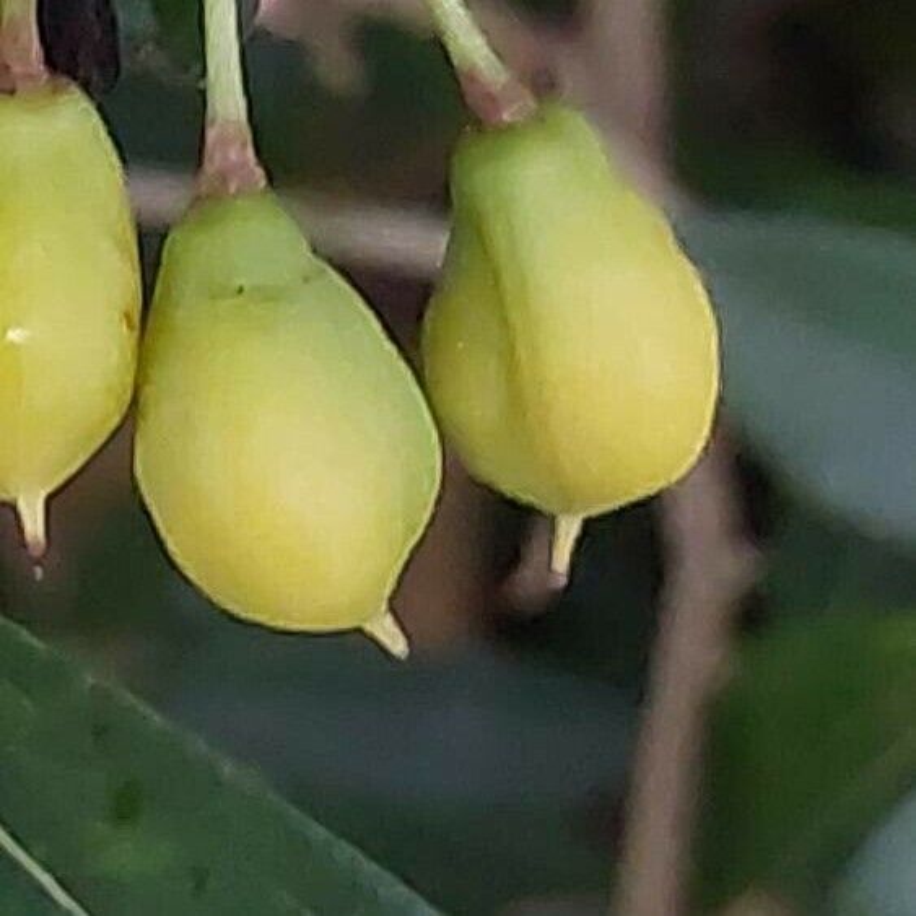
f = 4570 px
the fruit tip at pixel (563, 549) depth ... 5 inches
